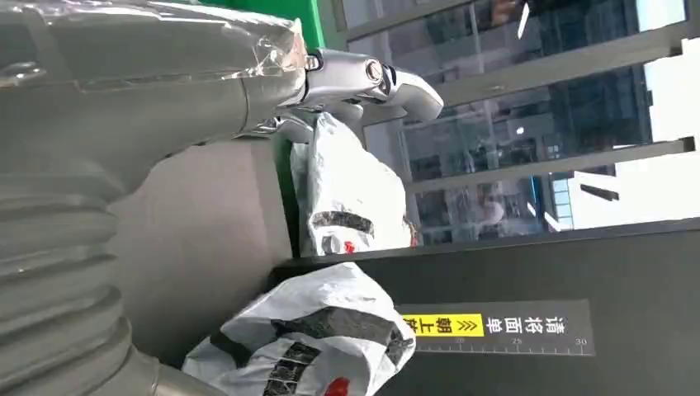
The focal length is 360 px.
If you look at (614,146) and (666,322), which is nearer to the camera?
(666,322)

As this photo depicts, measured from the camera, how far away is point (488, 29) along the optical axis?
170.4 cm

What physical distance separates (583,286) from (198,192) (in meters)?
0.308

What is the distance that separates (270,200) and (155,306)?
0.160 m

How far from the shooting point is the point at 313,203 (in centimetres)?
43.3

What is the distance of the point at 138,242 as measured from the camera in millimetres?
231

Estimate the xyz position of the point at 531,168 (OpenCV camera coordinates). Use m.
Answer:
(0.850, -0.150, 1.705)

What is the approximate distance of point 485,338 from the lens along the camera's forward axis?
0.288m

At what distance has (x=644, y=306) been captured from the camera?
0.249 meters

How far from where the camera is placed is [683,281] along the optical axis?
0.790ft

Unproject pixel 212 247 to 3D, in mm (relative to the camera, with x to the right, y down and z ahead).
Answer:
(-119, 39, 291)

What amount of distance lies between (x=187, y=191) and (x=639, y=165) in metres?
1.879

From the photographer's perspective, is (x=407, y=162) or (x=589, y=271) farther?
(x=407, y=162)

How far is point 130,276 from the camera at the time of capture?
0.224 m

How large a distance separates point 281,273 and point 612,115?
5.823ft

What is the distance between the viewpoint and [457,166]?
6.084ft
